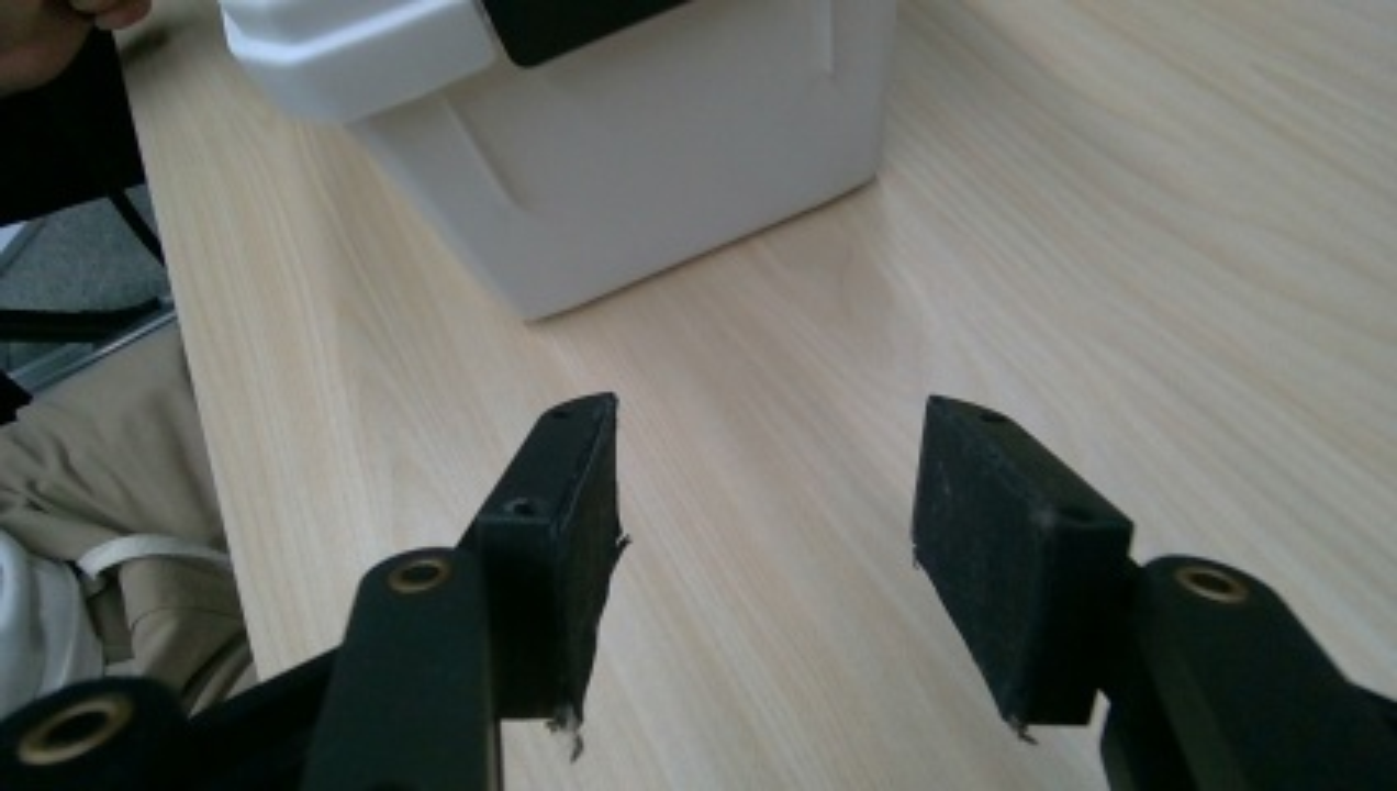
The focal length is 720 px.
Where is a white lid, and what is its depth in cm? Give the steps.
Location: (341, 57)
Opposite edges: (242, 60), (492, 60)
Size in the image = 492 - 242 = 250 px
Physical size ≈ 5.5 cm
Depth = focal length * physical size / size in the image = 720 * 5.5 / 250 = 15.8 cm
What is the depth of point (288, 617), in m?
0.245
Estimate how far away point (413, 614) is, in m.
0.063
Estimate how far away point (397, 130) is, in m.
0.182
